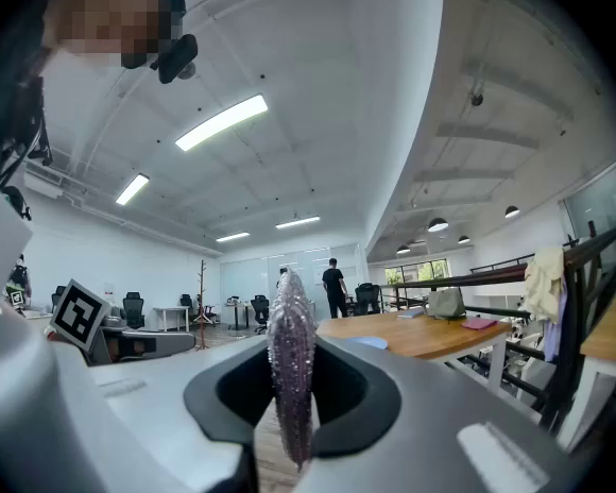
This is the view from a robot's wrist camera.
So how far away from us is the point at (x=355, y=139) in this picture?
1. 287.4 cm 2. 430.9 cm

1

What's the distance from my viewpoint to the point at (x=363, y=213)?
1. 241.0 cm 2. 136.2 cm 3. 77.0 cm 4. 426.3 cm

4

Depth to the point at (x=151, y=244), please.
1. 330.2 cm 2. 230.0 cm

1

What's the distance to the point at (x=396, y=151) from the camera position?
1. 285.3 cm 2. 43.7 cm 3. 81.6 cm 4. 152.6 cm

4

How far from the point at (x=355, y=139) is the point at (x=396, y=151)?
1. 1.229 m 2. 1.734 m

2

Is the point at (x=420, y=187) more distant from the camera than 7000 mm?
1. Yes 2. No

2

